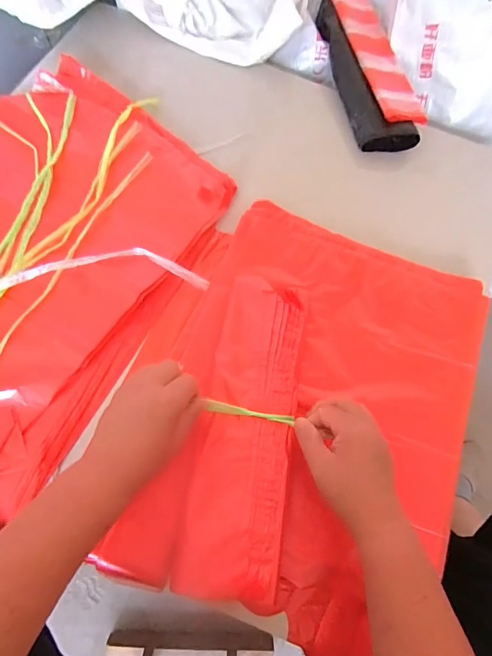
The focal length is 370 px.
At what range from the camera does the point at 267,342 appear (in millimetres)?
440

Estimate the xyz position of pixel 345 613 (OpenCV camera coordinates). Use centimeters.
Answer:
(10.6, 30.4, 35.9)

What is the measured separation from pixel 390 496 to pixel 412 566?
58 mm

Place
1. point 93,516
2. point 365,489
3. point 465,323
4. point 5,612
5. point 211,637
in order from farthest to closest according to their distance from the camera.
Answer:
1. point 211,637
2. point 465,323
3. point 365,489
4. point 93,516
5. point 5,612

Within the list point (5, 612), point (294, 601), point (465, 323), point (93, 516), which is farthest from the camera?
point (465, 323)

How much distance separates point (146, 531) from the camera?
0.382 meters

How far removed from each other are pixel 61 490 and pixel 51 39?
701mm

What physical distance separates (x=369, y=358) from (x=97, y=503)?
1.208ft

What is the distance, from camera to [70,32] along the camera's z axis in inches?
25.74

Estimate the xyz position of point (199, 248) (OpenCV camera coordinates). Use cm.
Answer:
(-6.3, -10.6, 52.5)

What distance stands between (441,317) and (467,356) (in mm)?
64

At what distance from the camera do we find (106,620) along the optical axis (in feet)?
2.222

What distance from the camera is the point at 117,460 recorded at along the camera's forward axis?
1.006ft

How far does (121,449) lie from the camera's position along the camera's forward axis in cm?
31.1

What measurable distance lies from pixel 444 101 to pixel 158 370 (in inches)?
26.87

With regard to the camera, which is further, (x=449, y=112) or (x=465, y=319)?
(x=449, y=112)

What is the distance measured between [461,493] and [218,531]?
2.082 ft

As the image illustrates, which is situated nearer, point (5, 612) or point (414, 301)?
point (5, 612)

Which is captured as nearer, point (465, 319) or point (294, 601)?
point (294, 601)

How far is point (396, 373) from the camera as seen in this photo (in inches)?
19.21

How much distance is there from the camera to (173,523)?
386 millimetres

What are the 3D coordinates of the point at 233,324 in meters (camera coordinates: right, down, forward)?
(-0.015, -0.002, 0.458)

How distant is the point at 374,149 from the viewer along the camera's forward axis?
2.029ft
